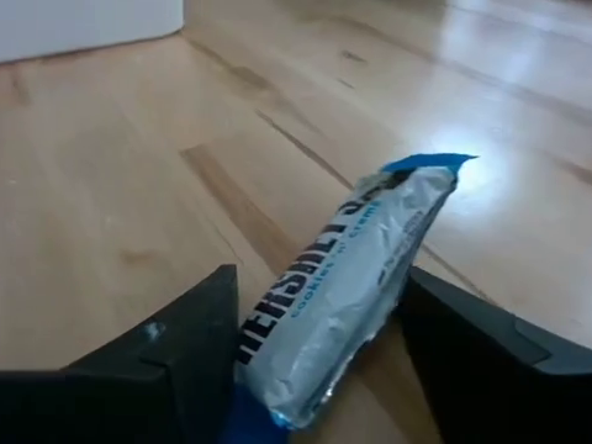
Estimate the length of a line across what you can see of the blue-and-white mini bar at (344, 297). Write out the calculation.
Real size ~ 2.4 cm
Opposite edges: (295, 262), (383, 326)
Size in the image = sqrt((383 - 295)**2 + (326 - 262)**2) = 109 px
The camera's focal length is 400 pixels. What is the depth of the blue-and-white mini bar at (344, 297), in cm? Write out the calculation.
Distance from the camera = focal length * real size / size in the image = 400 * 2.4 / 109 = 8.8 cm
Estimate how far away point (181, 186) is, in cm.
12.6
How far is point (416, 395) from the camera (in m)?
0.084
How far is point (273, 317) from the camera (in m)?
0.083
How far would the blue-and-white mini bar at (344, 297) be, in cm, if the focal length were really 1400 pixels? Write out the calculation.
Distance from the camera = focal length * real size / size in the image = 1400 * 2.4 / 109 = 30.8 cm
